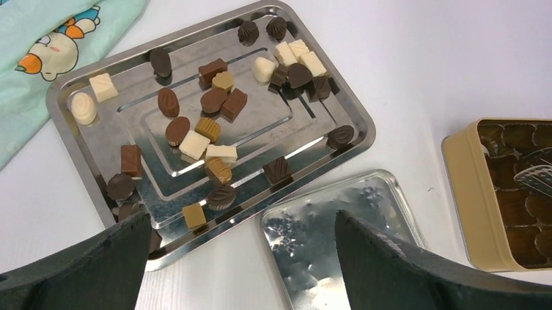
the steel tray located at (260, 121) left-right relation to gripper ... Right.
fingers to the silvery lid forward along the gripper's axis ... 8.4 cm.
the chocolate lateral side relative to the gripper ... Left.
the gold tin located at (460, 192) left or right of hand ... Right.
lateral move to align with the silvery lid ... Right 7.9 cm.
